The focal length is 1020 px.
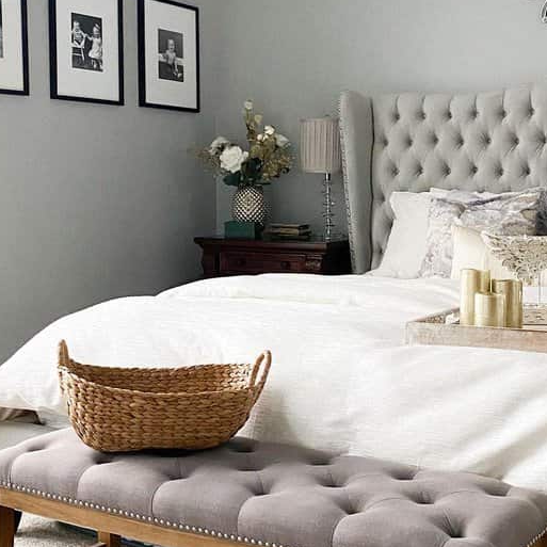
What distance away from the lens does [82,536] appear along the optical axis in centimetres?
331

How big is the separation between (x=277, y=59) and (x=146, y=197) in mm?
1046

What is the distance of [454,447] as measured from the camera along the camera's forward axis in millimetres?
2356

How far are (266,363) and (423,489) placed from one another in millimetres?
604

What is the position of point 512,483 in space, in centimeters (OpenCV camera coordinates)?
(53, 47, 225)

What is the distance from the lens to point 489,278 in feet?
8.93

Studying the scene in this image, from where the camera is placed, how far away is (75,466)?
7.97 feet

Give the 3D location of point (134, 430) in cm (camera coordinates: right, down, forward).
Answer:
(-32, 37, 243)

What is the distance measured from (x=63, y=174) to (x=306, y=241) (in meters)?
1.25

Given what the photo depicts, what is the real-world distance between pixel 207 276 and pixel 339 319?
95.8 inches

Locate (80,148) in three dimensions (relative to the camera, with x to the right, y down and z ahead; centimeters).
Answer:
(-92, -60, 496)

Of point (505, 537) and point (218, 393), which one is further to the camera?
point (218, 393)

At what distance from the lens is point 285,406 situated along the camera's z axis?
2655mm

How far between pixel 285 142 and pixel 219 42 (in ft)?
2.68

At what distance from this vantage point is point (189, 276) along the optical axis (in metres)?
5.71

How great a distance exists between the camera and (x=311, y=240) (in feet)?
17.6

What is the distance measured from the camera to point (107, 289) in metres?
5.17

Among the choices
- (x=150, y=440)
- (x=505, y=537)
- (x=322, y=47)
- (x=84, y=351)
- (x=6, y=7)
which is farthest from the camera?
(x=322, y=47)

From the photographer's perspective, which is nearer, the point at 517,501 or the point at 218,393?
the point at 517,501

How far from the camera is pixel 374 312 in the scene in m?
3.13

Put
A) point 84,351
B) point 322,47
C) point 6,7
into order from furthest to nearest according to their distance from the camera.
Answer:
point 322,47
point 6,7
point 84,351

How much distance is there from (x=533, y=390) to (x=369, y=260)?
2.82 m

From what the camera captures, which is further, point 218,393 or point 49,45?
point 49,45
